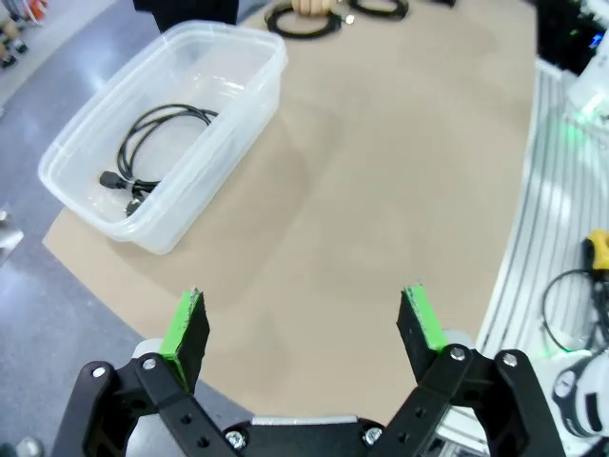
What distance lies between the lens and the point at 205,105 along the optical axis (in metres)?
0.505

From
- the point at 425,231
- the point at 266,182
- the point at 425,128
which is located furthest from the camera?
the point at 425,128

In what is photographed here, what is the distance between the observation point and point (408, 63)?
0.552 m

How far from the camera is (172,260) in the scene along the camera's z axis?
409 mm

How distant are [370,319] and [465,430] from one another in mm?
283

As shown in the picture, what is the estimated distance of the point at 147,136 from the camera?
47.2cm

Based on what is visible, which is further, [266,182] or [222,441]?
[266,182]

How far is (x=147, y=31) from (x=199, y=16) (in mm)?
2004

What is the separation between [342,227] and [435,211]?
0.126 meters

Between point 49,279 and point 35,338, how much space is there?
0.997 feet

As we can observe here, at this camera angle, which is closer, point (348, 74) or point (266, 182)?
point (266, 182)

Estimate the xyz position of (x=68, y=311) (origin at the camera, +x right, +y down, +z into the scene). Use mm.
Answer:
(-1072, 356, 1298)

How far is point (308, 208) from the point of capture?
433mm

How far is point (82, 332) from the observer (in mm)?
1257

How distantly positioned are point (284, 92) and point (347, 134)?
0.436 ft

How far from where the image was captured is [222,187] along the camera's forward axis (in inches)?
17.78

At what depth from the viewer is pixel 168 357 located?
0.101 metres

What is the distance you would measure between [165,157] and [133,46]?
91.19 inches

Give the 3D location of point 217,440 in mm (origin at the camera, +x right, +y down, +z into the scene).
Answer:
(-20, 47, 68)

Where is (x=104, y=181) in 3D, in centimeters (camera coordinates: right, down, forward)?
(-28.3, -7.5, 43.2)

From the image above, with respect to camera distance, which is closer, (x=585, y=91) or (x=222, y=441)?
(x=222, y=441)

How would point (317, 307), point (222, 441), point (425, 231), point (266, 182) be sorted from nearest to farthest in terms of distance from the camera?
point (222, 441) → point (317, 307) → point (425, 231) → point (266, 182)

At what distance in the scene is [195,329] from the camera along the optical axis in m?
0.124
